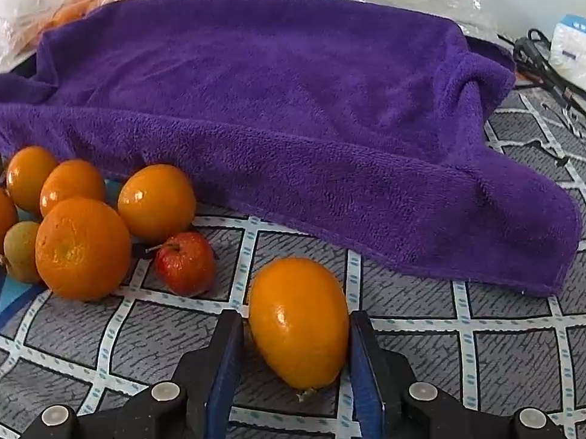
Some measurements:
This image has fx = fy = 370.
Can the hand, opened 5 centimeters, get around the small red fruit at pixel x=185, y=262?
Yes
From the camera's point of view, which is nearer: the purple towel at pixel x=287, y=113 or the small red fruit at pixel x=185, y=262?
The small red fruit, by the look of it.
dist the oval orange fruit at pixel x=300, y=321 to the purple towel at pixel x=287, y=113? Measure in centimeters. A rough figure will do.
They're about 13 centimeters apart.
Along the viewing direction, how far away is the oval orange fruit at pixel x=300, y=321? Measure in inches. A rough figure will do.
The oval orange fruit at pixel x=300, y=321 sits about 4 inches away.
